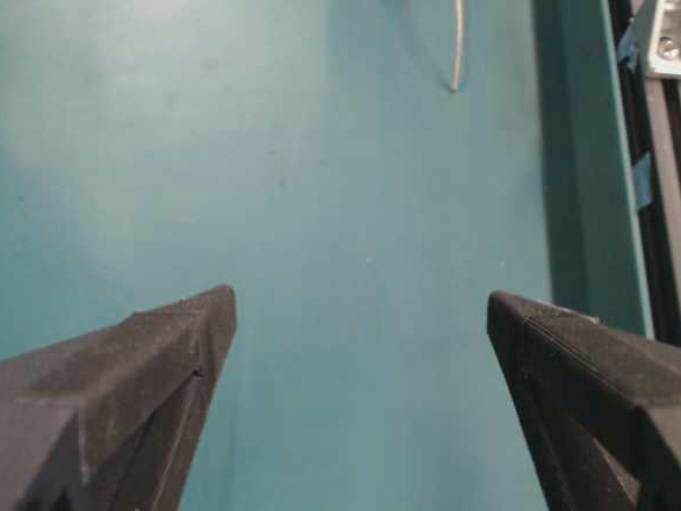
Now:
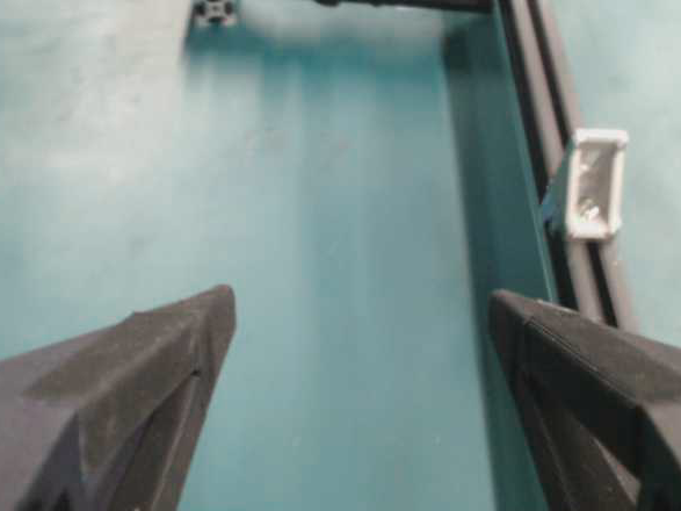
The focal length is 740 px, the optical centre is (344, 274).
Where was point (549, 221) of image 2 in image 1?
[626, 60]
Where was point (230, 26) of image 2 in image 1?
out of view
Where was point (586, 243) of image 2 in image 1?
[665, 80]
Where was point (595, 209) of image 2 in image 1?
[675, 50]
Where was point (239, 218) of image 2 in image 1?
[311, 47]
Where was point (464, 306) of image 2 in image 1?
[532, 144]
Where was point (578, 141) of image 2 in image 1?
out of view
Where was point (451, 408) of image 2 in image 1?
[515, 240]
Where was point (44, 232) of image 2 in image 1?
[119, 54]
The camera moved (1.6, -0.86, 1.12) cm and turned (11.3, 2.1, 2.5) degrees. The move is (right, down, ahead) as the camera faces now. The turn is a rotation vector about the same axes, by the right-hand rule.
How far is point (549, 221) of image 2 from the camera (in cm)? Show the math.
Same point in image 1: (626, 60)
Lens distortion: small
With the camera's turn undone = (626, 60) rotated by (-11.3, -2.1, -2.5) degrees = (580, 202)
Shift in x = 580 − 549 = 31 px
Pixels from centre = 580 − 344 = 236 px
Depth = (focal length × move right − pixels from centre × move ahead) ÷ shift = (740 × 1.6 − 236 × 1.12) ÷ 31 = (1184 − 264.32) ÷ 31 = 919.68 ÷ 31 = 29.7 cm
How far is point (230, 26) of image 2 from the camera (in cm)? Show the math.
Same point in image 1: out of view, so can't triangulate
Estimated depth ≈ 38.6 cm
